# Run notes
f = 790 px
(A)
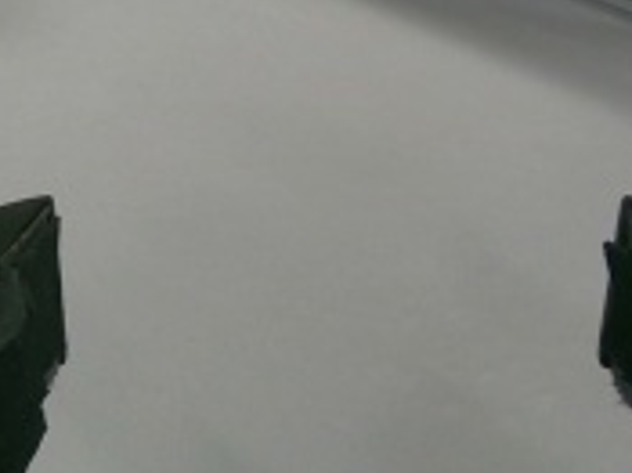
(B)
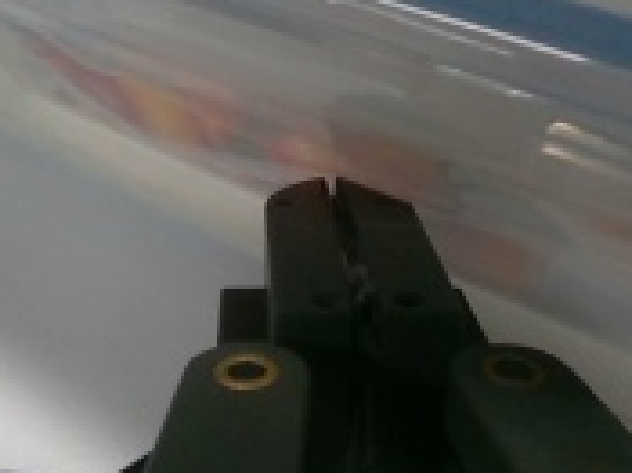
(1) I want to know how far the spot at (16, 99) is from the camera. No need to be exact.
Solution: around 184 millimetres
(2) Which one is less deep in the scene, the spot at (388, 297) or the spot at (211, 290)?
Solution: the spot at (388, 297)
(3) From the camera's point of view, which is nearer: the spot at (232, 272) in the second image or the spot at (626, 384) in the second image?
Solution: the spot at (626, 384) in the second image
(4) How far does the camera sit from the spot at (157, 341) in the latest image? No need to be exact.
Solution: around 150 millimetres
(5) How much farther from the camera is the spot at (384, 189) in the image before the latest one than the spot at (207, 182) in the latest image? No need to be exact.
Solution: 57 millimetres
